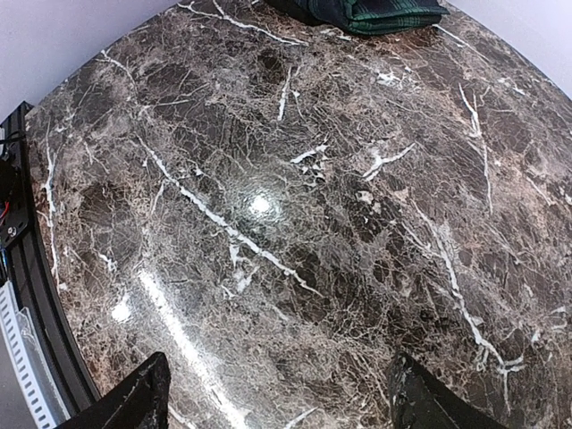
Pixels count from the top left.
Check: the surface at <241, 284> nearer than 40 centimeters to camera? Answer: Yes
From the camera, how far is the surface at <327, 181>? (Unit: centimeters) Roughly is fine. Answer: 29 centimeters
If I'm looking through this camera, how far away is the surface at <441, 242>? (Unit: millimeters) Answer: 251 millimeters
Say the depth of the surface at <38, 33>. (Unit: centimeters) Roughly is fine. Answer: 36 centimeters
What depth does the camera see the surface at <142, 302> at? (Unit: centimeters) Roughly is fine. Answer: 27 centimeters
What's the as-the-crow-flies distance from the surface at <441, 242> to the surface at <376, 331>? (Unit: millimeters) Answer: 99 millimeters
